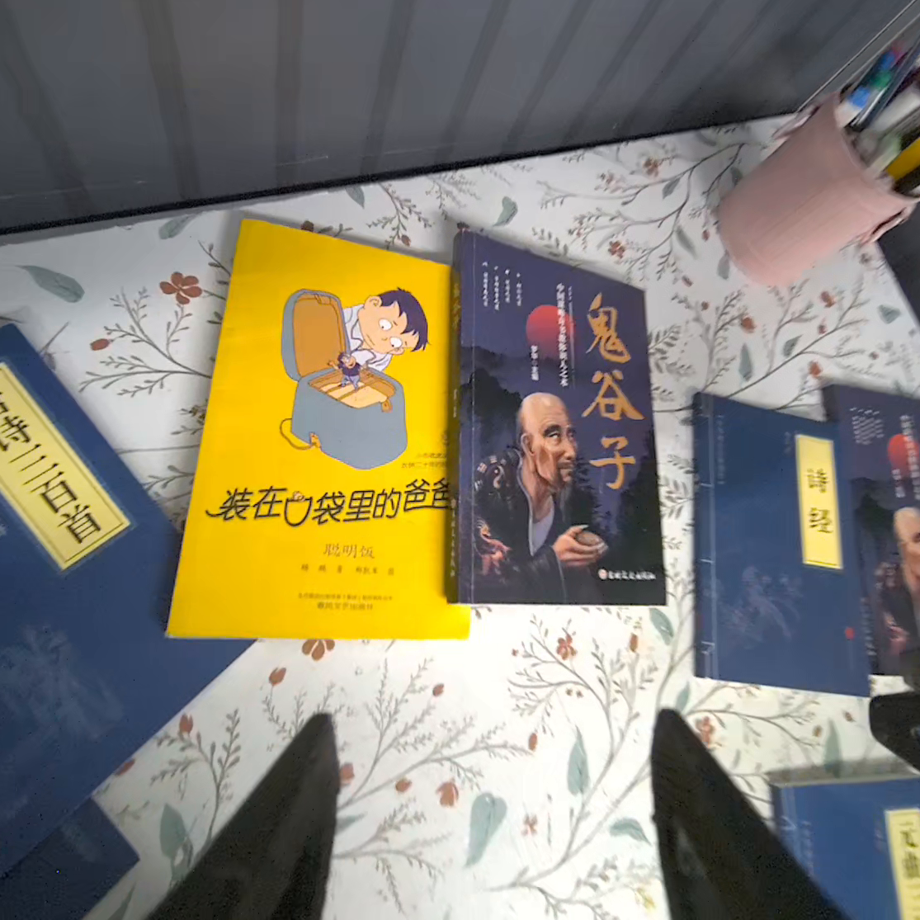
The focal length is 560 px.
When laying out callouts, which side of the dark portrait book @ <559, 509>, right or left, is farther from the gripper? right
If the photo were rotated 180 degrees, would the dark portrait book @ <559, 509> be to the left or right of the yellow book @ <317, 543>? left
